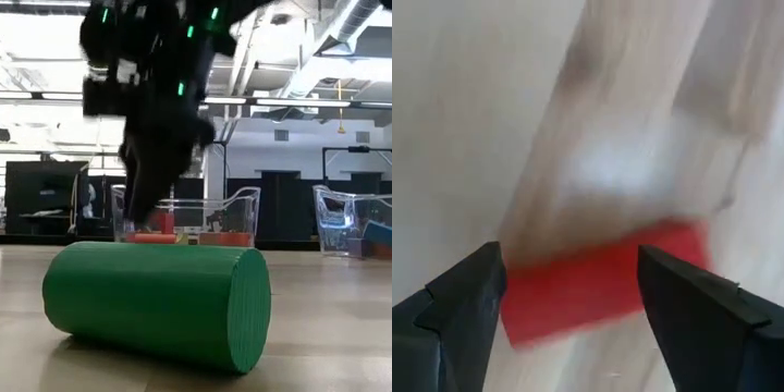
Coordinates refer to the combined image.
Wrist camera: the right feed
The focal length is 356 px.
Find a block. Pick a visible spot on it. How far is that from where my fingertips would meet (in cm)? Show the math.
Where the fingertips would meet: at (572, 259), depth ≈ 10.9 cm
Block: at (604, 280), depth ≈ 12.9 cm
Ahead = object depth - fingertip depth = 12.9 - 10.9 = 2.0 cm
Right of the fingertips ≈ 1.4 cm
Down from the fingertips ≈ 1.1 cm
Total distance = √(ahead² + right² + down²) = √(2.0² + 1.4² + 1.1²) = 2.7 cm
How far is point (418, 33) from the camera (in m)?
0.124
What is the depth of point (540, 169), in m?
0.130
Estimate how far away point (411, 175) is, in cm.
12.9
